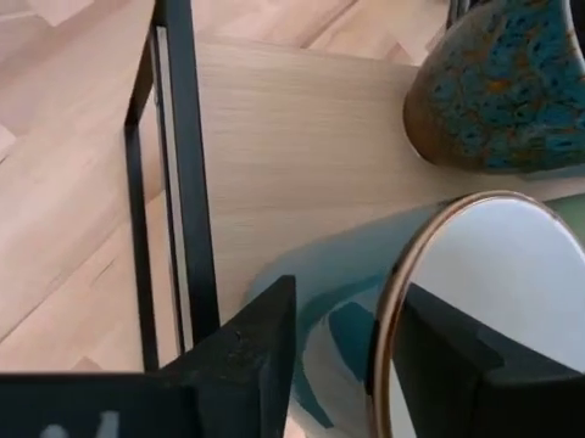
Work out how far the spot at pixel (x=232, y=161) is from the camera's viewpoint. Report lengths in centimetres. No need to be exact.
19 cm
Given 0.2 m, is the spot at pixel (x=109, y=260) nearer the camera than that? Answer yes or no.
No
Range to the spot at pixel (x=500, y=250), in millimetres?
123 mm
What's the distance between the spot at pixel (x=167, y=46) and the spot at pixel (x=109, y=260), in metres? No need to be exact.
0.19 m
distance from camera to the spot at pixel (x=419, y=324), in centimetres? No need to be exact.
8 cm
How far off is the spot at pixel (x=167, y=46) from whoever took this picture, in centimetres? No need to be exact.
16 cm
